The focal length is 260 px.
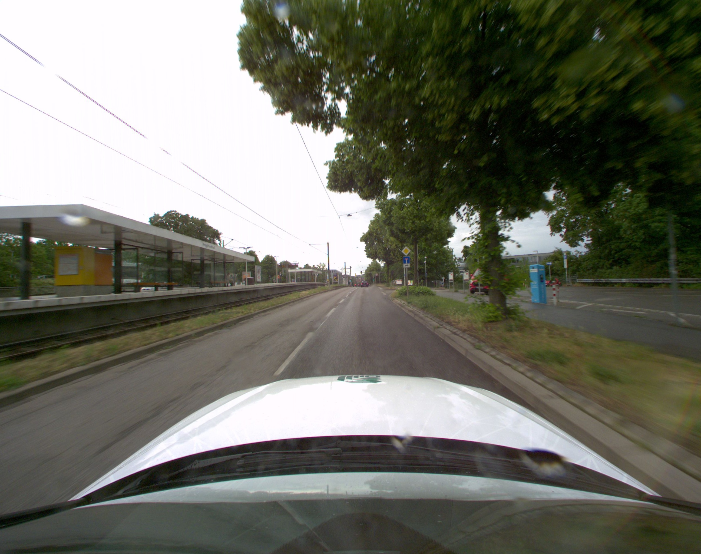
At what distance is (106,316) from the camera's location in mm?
10004

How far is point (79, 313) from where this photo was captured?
356 inches

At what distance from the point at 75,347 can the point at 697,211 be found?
33130 millimetres

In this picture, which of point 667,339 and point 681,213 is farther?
point 681,213

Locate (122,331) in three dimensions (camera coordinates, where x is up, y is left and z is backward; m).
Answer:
(-1.80, 7.52, -8.49)

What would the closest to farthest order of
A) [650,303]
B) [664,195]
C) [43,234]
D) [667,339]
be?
[667,339]
[664,195]
[43,234]
[650,303]

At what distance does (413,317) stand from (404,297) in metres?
6.28

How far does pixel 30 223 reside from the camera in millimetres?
9201

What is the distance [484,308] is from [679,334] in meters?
3.69

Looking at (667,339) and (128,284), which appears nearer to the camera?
(667,339)

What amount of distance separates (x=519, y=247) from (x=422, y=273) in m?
51.9

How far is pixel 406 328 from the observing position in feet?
25.1

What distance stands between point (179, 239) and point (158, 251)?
11.8ft

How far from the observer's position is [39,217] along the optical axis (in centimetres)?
873

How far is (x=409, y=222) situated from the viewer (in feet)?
51.3

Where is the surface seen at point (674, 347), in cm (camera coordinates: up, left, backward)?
(-127, -574, -471)

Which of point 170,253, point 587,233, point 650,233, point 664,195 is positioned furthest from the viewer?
point 587,233

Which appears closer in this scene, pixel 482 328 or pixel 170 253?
pixel 482 328

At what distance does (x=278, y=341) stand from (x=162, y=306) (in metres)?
10.1

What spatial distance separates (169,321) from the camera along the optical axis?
369 inches

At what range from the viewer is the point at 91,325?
9438 mm

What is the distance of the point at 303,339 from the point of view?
21.7 ft

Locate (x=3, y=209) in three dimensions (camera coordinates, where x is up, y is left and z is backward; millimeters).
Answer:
(2181, 11779, -8775)
